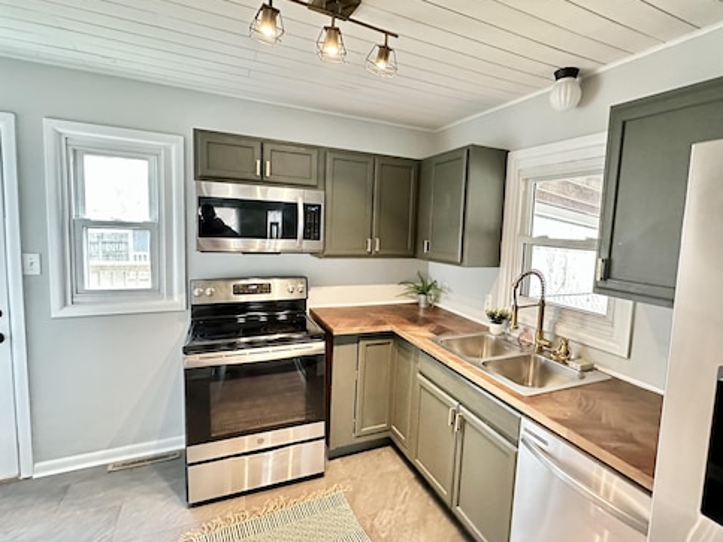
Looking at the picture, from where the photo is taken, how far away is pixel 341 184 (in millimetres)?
2763

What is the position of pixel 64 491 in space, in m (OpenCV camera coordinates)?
(-1.70, 1.29, 2.43)

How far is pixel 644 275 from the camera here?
128 cm

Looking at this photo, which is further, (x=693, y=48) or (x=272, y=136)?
(x=272, y=136)

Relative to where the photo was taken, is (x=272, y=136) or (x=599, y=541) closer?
(x=599, y=541)

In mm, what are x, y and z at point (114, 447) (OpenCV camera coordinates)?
(-1602, 1163, 2714)

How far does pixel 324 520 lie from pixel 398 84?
250 centimetres

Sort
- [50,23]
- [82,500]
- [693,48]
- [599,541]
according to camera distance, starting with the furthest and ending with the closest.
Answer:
[82,500], [50,23], [693,48], [599,541]

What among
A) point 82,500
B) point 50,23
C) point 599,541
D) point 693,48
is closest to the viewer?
point 599,541

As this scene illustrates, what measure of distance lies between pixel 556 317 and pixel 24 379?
10.4 ft

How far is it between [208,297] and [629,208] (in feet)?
8.14

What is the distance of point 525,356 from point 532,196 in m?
0.99

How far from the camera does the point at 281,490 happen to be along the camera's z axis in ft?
7.85

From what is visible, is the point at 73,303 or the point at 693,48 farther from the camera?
the point at 73,303

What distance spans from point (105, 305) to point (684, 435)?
296 cm

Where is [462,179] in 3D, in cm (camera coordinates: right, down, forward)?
(67, -59, 240)

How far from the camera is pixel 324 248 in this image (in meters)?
2.77

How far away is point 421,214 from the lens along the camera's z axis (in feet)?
9.54

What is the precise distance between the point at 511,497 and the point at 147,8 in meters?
2.51

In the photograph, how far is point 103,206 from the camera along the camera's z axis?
2.62 meters

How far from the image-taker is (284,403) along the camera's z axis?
2.39 metres

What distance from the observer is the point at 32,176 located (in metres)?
2.41

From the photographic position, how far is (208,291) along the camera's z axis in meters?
2.70
